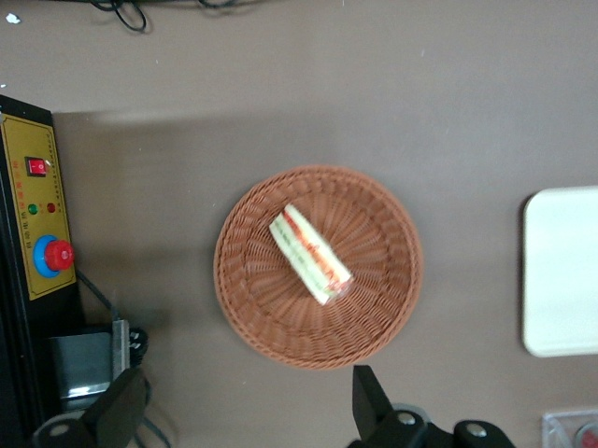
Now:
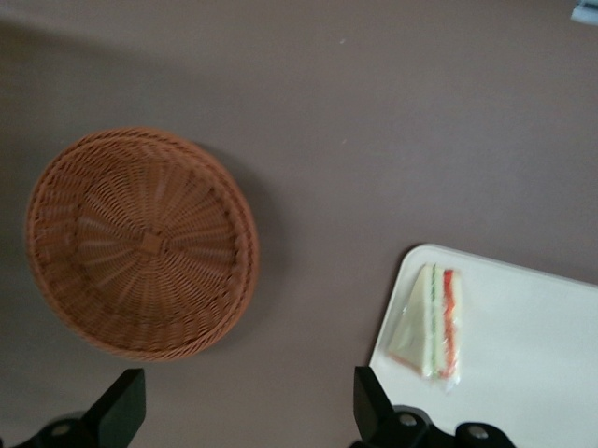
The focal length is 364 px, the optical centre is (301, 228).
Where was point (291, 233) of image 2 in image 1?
[425, 219]
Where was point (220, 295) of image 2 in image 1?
[384, 290]
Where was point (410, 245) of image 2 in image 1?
[526, 197]
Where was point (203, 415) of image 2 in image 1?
[394, 404]
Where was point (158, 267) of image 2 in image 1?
hidden
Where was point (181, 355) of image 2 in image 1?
[375, 349]
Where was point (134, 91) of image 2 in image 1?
[264, 144]
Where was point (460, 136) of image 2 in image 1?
[538, 96]
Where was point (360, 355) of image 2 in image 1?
[513, 304]
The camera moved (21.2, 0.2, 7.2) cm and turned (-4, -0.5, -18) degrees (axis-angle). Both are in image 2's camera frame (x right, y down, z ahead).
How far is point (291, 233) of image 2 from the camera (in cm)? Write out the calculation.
In image 1: (425, 219)
Lens distortion: small
Without the rotation = (425, 219) rotated by (4, 0.5, 18) degrees = (429, 233)
Shift in x = 429 - 291 = 138 px
Pixels from centre = 429 - 301 = 128 px
Depth = (focal length * move right - pixels from centre * move ahead) / shift = (364 * 21.2 - 128 * 7.2) / 138 = (7716.8 - 921.6) / 138 = 6795.2 / 138 = 49.2 cm
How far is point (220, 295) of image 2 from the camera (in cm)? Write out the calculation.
In image 1: (384, 290)
Lens distortion: small
Without the rotation = (384, 290) rotated by (4, 0.5, 18) degrees = (367, 287)
Shift in x = 367 - 220 = 147 px
Pixels from centre = 367 - 301 = 66 px
Depth = (focal length * move right - pixels from centre * move ahead) / shift = (364 * 21.2 - 66 * 7.2) / 147 = (7716.8 - 475.2) / 147 = 7241.6 / 147 = 49.3 cm
